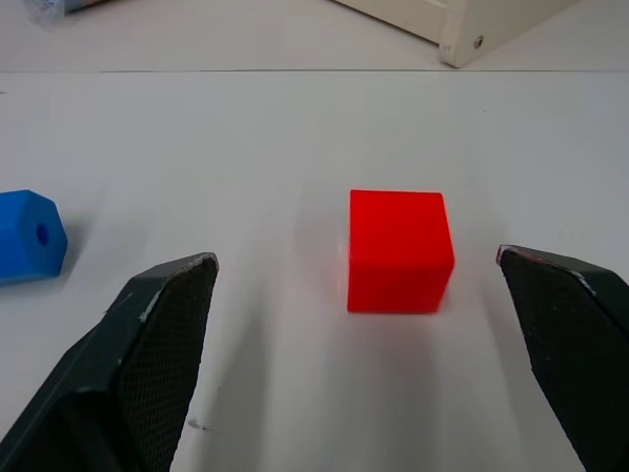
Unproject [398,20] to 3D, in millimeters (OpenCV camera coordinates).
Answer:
(49, -128, 243)

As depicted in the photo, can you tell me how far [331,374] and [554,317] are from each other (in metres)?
0.064

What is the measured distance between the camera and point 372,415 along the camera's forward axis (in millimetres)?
114

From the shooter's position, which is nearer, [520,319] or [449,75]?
[520,319]

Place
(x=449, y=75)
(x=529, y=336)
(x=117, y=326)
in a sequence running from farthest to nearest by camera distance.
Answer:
(x=449, y=75)
(x=529, y=336)
(x=117, y=326)

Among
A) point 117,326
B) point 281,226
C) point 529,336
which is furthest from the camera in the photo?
point 281,226

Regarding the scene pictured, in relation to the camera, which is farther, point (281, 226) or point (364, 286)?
point (281, 226)

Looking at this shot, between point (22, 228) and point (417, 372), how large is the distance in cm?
12.5

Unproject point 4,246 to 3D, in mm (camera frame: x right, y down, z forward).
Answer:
(-91, 3, 121)

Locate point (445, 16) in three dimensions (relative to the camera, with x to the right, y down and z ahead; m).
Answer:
(0.067, -0.113, 0.211)

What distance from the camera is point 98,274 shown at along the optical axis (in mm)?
141

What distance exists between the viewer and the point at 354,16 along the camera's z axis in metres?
0.267

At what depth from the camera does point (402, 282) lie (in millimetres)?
114

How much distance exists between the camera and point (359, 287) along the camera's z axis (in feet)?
0.386

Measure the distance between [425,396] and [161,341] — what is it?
79 mm

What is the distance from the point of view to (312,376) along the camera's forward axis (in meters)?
0.121

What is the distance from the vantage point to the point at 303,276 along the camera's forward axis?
0.141 m

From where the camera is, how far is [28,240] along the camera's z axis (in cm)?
12.6

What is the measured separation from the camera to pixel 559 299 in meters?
0.077

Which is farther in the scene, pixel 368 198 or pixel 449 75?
pixel 449 75

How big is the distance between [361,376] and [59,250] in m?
0.110

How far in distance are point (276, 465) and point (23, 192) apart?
0.110m

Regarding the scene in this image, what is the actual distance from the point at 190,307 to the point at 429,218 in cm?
6.8
